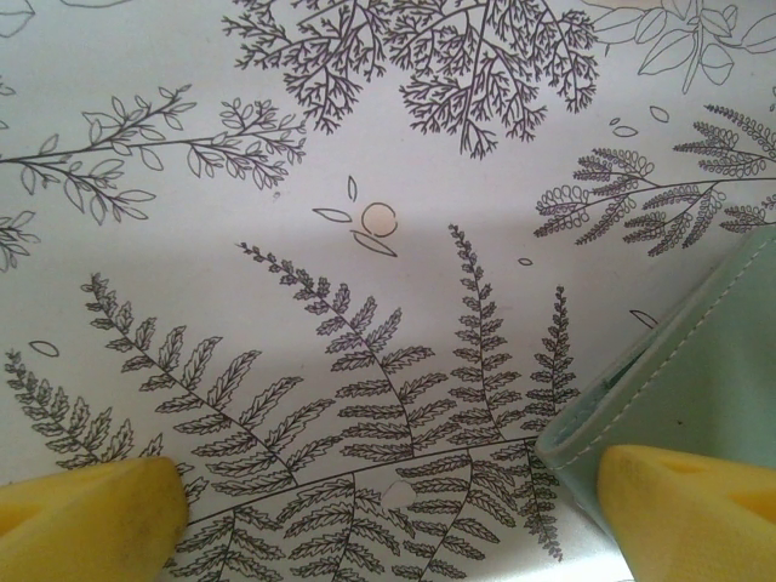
(1) How far off is the card holder located at (694, 387) from the hand's fingertips?
Solution: It measures 6.2 cm.
